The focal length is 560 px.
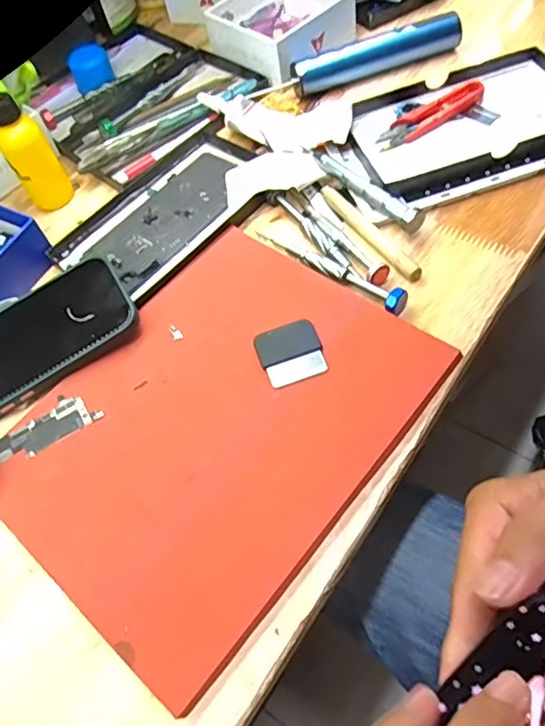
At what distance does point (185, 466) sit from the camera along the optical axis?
0.326 meters

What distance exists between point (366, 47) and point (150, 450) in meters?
0.386

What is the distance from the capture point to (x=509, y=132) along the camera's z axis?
1.415 ft

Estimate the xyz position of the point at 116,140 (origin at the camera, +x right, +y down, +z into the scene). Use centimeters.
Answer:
(-13.3, -18.9, 47.2)

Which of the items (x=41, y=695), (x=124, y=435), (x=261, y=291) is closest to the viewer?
(x=41, y=695)

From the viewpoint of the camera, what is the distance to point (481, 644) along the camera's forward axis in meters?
0.221

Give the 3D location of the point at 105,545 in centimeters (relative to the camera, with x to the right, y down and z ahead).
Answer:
(-9.1, 9.9, 30.3)

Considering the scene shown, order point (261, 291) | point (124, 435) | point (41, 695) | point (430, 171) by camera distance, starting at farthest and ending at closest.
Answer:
point (430, 171)
point (261, 291)
point (124, 435)
point (41, 695)

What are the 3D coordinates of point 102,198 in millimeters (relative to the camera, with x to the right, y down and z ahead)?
(-142, -137, 465)

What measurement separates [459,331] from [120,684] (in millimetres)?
275

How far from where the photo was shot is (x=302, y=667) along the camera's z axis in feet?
2.866

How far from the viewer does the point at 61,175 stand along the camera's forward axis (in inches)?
17.96

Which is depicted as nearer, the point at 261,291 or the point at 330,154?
the point at 261,291

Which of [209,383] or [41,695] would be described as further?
[209,383]

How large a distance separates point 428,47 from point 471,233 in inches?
8.12

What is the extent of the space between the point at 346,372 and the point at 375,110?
0.808 feet

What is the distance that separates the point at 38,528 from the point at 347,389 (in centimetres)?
19.6

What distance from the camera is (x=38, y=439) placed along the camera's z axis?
0.345m

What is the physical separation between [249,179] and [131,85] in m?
0.188

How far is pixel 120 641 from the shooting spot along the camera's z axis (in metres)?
0.278

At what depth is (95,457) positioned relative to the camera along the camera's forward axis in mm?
334

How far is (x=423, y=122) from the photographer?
1.454ft
